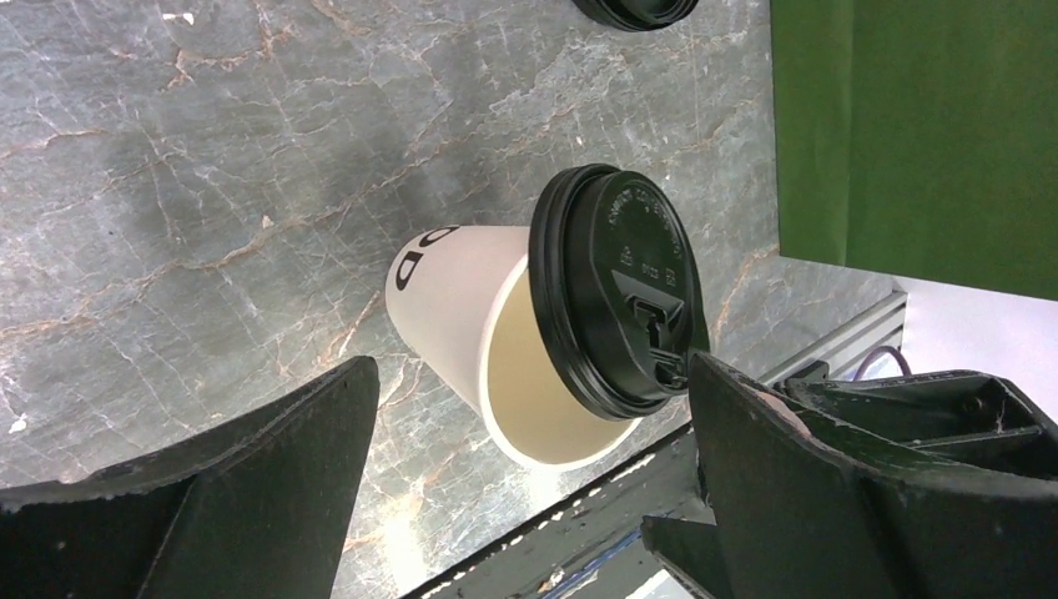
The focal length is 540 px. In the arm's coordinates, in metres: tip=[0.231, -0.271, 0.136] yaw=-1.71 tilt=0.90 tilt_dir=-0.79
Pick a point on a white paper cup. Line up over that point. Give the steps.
White paper cup: pixel (457, 281)
Spot straight below the gripper: (434, 326)
Error right in the image: about 0.004 m
Error up in the image: about 0.018 m
Image right, in the arm's axes = (cos(yaw), sin(yaw)) = (cos(-1.71), sin(-1.71)) = (-0.139, -0.990)
Image up, in the arm's axes = (-sin(yaw), cos(yaw)) = (0.990, -0.139)
Move = error right * image right + error up * image up = 0.004 * (-0.139, -0.990) + 0.018 * (0.990, -0.139) = (0.017, -0.006) m
New position = tip + move = (0.231, -0.271) + (0.017, -0.006) = (0.248, -0.277) m
Distance to move = sqrt(0.017^2 + (-0.006)^2) = 0.018 m
Already lined up (within 0.02 m)? 0.018 < 0.02, so yes
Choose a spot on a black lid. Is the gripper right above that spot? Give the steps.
Black lid: pixel (615, 286)
Spot straight below the gripper: (434, 326)
Error right in the image: about 0.032 m
Error up in the image: about 0.020 m
Image right, in the arm's axes = (cos(yaw), sin(yaw)) = (cos(-1.71), sin(-1.71)) = (-0.139, -0.990)
Image up, in the arm's axes = (-sin(yaw), cos(yaw)) = (0.990, -0.139)
Move = error right * image right + error up * image up = 0.032 * (-0.139, -0.990) + 0.020 * (0.990, -0.139) = (0.015, -0.034) m
New position = tip + move = (0.231, -0.271) + (0.015, -0.034) = (0.246, -0.305) m
Distance to move = sqrt(0.015^2 + (-0.034)^2) = 0.037 m
Lined up (within 0.02 m)? 0.037 >= 0.02, so no
